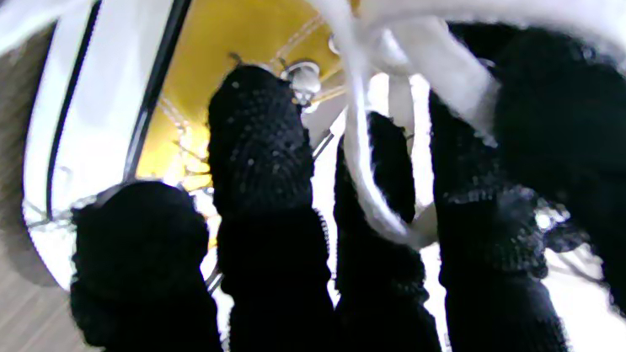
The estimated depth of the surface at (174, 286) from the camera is 3.8 inches.
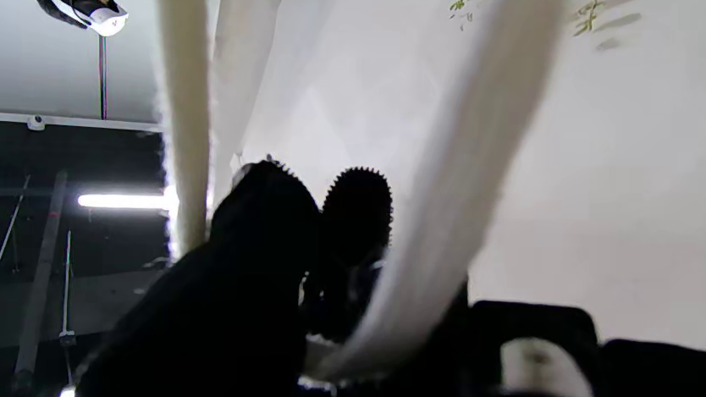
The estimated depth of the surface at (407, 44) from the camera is 20.6 inches.
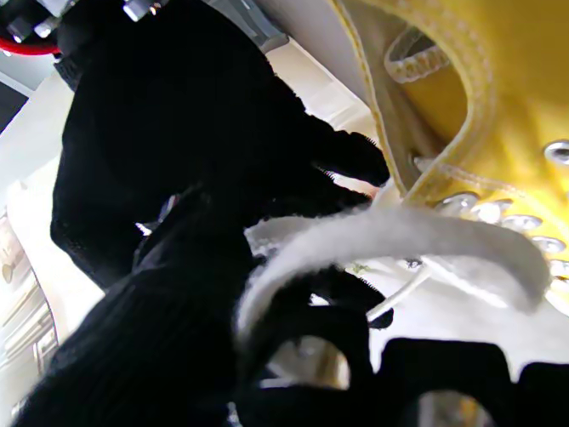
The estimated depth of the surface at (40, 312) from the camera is 28.6 inches.
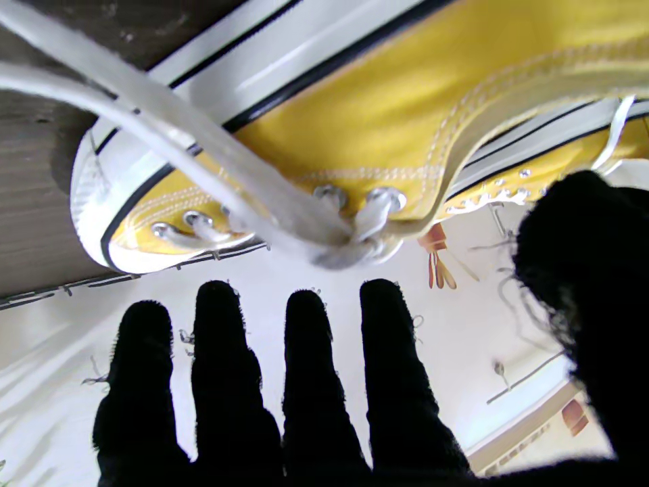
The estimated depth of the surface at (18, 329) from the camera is 13.9 inches.
